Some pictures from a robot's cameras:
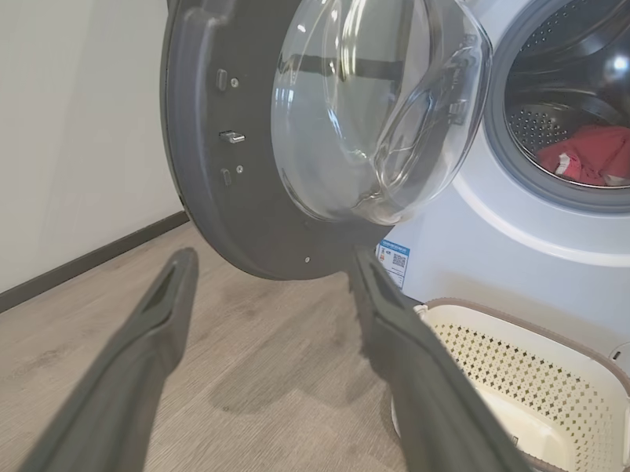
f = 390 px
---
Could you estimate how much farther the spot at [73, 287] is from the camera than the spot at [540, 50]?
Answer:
Approximately 42.8 cm.
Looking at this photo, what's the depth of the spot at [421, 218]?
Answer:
It's 77.4 cm away.
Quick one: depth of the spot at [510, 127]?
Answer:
About 62.8 cm.
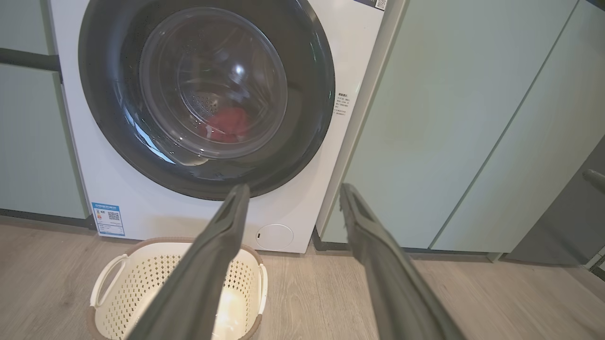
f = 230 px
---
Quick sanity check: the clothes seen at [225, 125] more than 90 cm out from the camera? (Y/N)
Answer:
N
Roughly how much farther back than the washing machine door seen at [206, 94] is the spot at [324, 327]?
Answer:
Looks like 7.8 cm.
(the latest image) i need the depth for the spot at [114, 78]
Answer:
About 44.7 cm.
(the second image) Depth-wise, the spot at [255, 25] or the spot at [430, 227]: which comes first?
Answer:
The spot at [255, 25] sits closer.
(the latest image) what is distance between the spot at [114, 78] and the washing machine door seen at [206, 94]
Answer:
roughly 17.4 cm
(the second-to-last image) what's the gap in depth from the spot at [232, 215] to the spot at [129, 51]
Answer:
Close to 53.2 cm.
